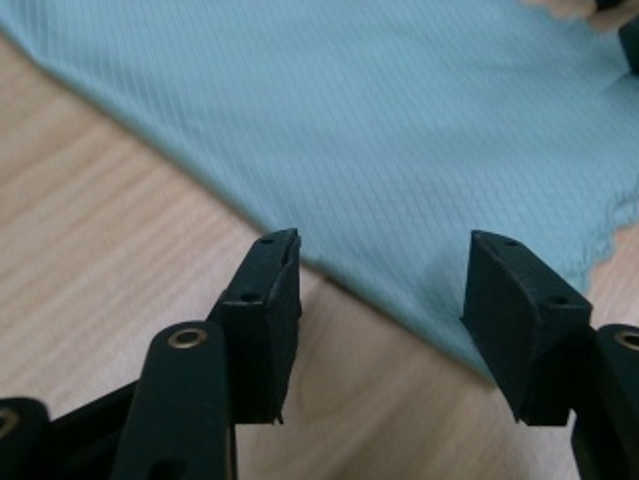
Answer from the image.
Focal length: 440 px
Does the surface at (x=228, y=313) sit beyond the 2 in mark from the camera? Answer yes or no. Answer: Yes
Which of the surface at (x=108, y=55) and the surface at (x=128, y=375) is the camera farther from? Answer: The surface at (x=108, y=55)
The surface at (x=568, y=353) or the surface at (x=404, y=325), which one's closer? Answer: The surface at (x=568, y=353)
